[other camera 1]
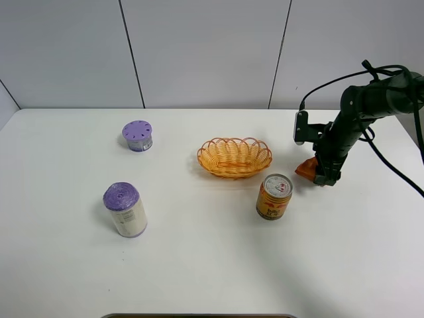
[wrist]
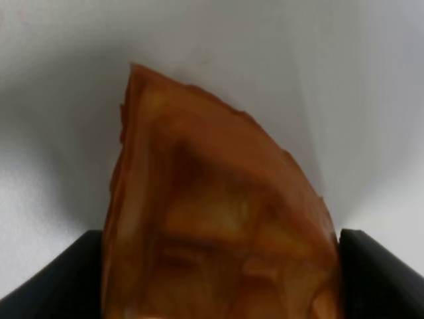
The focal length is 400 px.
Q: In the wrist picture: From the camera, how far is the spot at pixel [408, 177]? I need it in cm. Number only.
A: 13.7
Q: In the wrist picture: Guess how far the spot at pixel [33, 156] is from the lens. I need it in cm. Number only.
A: 10.9
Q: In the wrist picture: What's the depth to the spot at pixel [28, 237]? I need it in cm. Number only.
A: 11.7
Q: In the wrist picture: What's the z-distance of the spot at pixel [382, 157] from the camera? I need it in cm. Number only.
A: 13.2
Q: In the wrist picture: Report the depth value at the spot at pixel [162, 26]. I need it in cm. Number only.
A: 10.5
